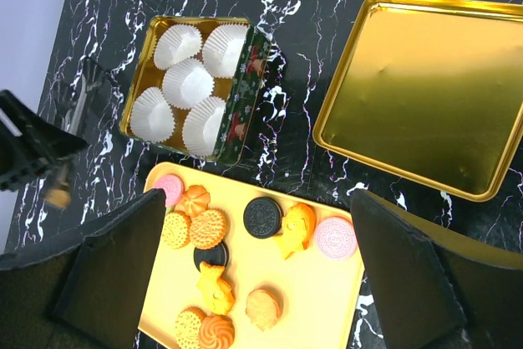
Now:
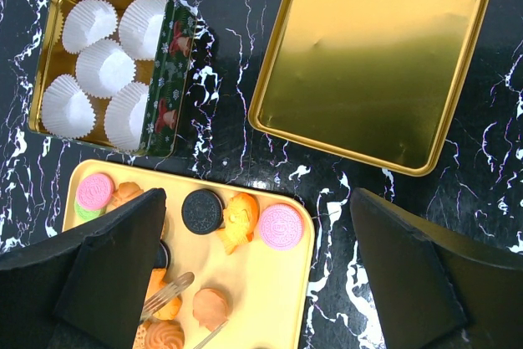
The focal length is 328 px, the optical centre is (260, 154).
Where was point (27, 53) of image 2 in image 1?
[122, 68]
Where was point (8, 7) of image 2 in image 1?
[111, 29]
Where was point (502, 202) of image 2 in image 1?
out of view
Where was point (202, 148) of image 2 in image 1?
[267, 159]
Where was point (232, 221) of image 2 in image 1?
[290, 228]
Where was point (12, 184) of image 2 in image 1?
[97, 179]
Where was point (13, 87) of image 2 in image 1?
[107, 96]
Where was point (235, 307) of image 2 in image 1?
[286, 310]
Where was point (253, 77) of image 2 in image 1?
[319, 98]
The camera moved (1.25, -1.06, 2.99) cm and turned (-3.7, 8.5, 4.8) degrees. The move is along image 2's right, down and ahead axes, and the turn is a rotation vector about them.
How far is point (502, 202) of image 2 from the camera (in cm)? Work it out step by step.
Same point in image 1: out of view, so can't triangulate
Depth ~ 25.9 cm
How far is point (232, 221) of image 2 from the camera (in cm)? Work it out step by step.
Same point in image 1: (290, 228)
Lens distortion: small
Without the rotation = (290, 228) rotated by (3.7, -8.5, -4.8) degrees = (246, 205)
Shift in y = 205 - 221 = -16 px
Pixels from centre = 205 - 154 = 51 px
Depth = (focal length * move down - pixels from centre * move ahead) / shift = (328 * (-1.06) - 51 * 2.99) / (-16) = (-347.68 - 152.49) / (-16) = -500.17 / (-16) = 31.3 cm
